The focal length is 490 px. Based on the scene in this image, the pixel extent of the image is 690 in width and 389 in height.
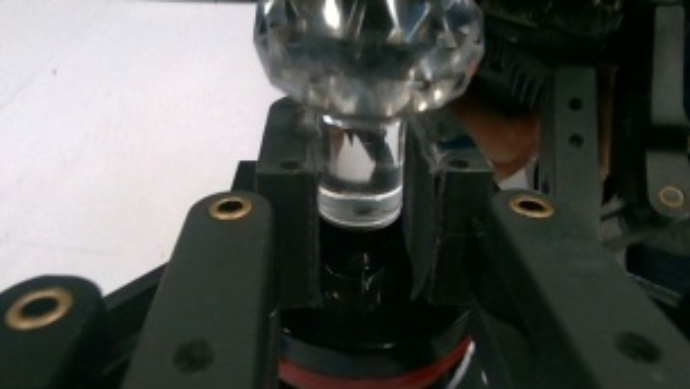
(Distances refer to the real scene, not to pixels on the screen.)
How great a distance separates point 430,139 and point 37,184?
0.266 metres

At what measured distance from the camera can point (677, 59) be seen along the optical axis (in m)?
0.118

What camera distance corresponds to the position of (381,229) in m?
0.107

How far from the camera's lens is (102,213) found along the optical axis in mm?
260

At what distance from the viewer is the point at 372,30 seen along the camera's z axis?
7.5 cm

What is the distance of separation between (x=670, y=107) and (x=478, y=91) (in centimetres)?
6.7

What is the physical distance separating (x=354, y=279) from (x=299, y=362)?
0.020 meters

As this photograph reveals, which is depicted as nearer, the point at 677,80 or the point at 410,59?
the point at 410,59

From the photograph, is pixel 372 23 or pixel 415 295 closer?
pixel 372 23

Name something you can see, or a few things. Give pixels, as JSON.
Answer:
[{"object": "faceted clear knob", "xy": [369, 37]}]

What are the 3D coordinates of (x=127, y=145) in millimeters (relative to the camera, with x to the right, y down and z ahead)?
(-134, -30, 297)

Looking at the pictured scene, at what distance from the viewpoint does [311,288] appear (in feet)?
0.271

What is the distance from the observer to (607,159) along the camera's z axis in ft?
0.423

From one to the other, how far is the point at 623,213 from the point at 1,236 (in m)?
0.276

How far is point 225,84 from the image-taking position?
0.342 metres

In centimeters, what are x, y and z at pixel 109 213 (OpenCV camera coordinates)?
(-12.7, 1.0, 26.0)

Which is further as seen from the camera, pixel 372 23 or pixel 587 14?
pixel 587 14

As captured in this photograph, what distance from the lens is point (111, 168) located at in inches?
11.15
